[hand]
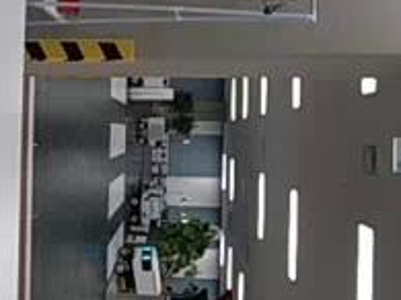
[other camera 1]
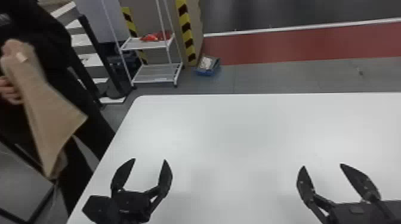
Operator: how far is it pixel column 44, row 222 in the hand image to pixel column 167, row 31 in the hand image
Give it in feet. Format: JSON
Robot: {"answer_ft": 7.0}
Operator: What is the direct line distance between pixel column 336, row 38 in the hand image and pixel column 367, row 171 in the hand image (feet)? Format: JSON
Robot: {"answer_ft": 7.7}
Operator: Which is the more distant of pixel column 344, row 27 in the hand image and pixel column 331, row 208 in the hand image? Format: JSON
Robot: {"answer": "pixel column 331, row 208 in the hand image"}
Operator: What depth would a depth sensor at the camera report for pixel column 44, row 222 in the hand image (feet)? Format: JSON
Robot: {"answer_ft": 11.4}
